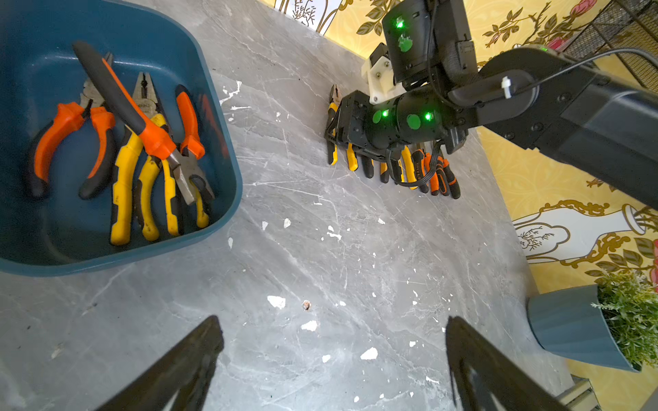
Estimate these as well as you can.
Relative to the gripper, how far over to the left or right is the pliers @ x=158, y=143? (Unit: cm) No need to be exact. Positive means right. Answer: -16
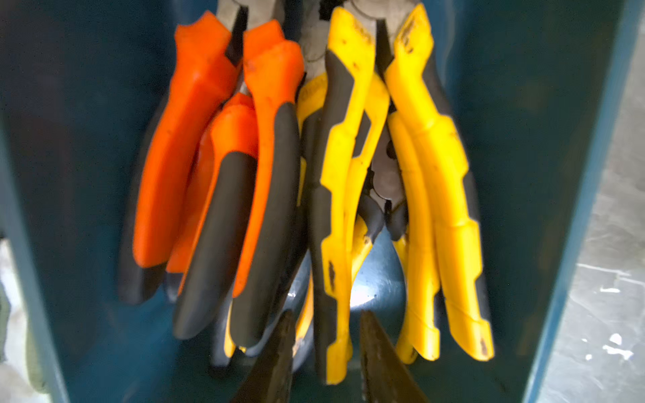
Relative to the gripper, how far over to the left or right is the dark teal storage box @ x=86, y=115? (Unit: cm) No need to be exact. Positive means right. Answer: -8
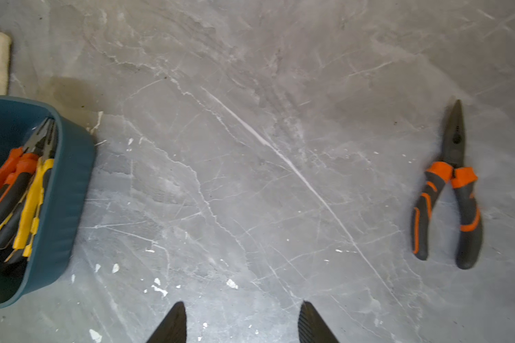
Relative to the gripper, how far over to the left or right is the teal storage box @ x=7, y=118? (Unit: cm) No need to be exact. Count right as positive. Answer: -33
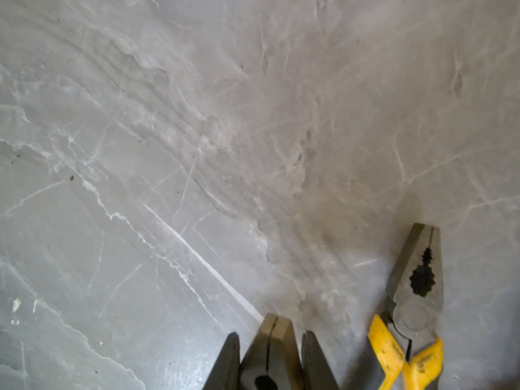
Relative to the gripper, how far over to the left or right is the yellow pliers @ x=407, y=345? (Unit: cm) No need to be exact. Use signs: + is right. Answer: 7
